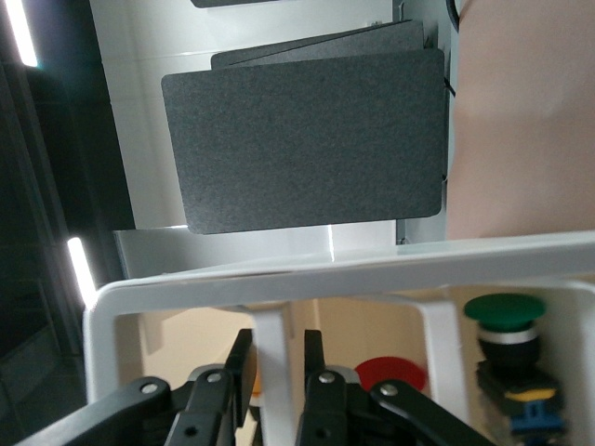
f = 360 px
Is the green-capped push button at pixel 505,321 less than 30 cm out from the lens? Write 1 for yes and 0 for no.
1
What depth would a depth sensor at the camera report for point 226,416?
approximately 10.2 cm
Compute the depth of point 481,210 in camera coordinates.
approximately 44.7 cm
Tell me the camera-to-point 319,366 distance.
approximately 12.8 cm
